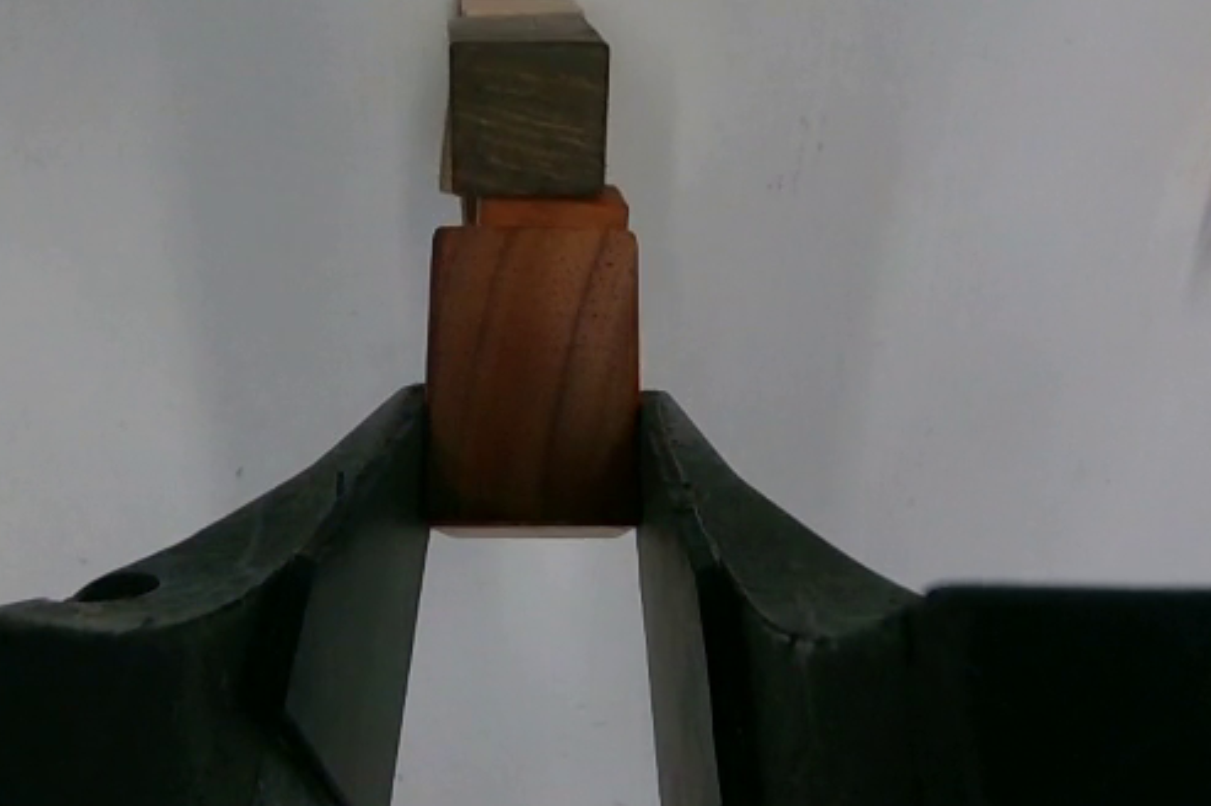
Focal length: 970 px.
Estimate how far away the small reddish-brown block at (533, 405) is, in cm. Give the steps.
Physical size ≈ 4.1 cm
Endpoints: (533, 227), (533, 524)
Apparent size = 524 - 227 = 297 px
Depth = focal length * physical size / apparent size = 970 * 4.1 / 297 = 13.4 cm
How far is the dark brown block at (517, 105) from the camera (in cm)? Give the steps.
Physical size ≈ 2.9 cm
Endpoints: (451, 102), (605, 109)
Apparent size = sqrt((605 - 451)^2 + (109 - 102)^2) = 154 px
Depth = focal length * physical size / apparent size = 970 * 2.9 / 154 = 18.3 cm
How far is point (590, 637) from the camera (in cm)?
39.2
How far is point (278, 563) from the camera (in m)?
0.08
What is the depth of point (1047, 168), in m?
0.33
